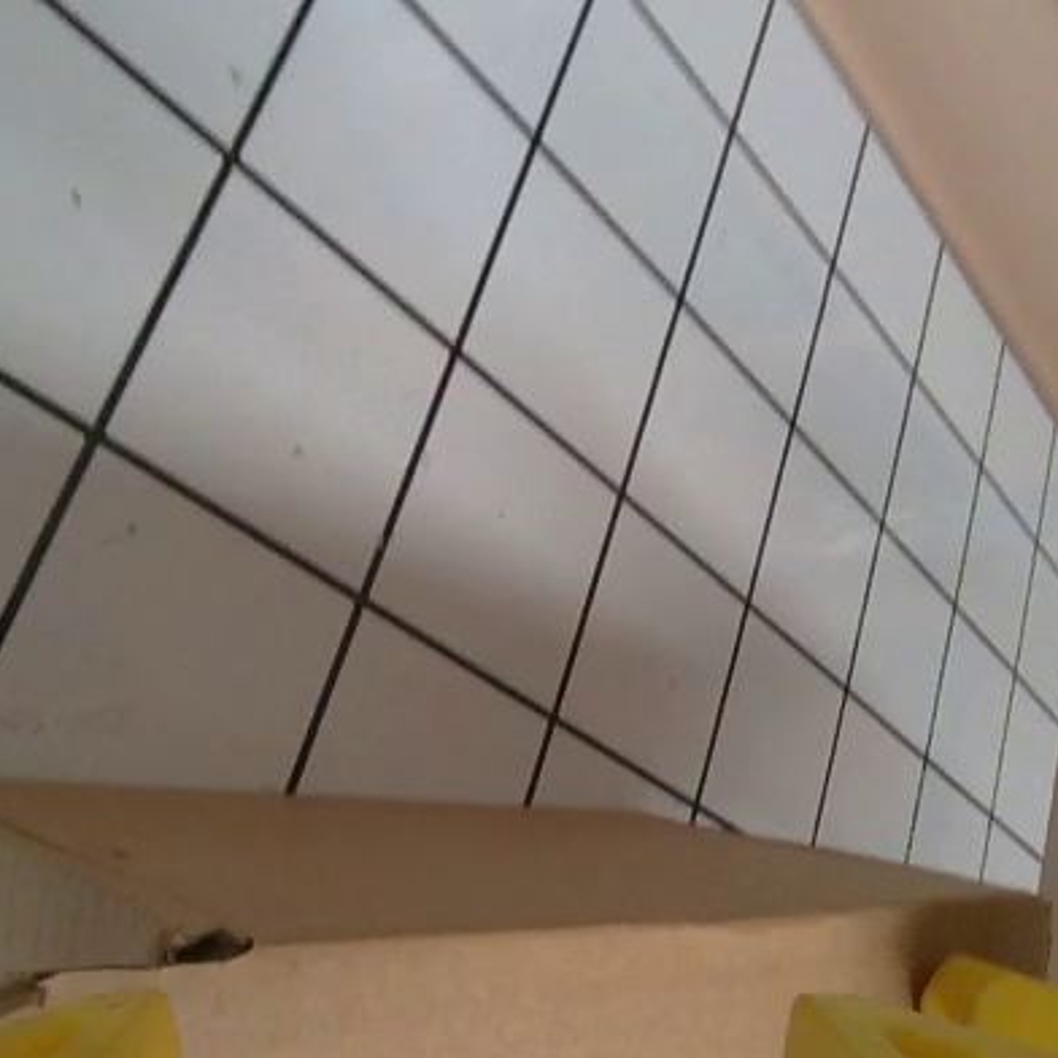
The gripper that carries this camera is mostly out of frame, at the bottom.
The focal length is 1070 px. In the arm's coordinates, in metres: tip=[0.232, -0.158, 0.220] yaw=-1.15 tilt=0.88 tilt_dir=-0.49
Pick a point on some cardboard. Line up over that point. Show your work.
Cardboard: pixel (465, 1024)
Going straight down, the gripper lands at: (100, 908)
Gap right in the image ≈ 0.048 m
Gap up in the image ≈ -0.022 m
Image right, in the arm's axes = (cos(yaw), sin(yaw)) = (cos(-1.15), sin(-1.15)) = (0.408, -0.913)
Image up, in the arm's axes = (-sin(yaw), cos(yaw)) = (0.913, 0.408)
Move = gap right × image right + gap up × image up = 0.048 × (0.408, -0.913) + (-0.022) × (0.913, 0.408) = (-0.001, -0.053) m
Goal = tip + move = (0.232, -0.158) + (-0.001, -0.053) = (0.231, -0.211) m
Distance to move = √((-0.001)² + (-0.053)²) = 0.053 m
Lined up before the move (within 0.02 m)? 0.053 ≥ 0.02, so no
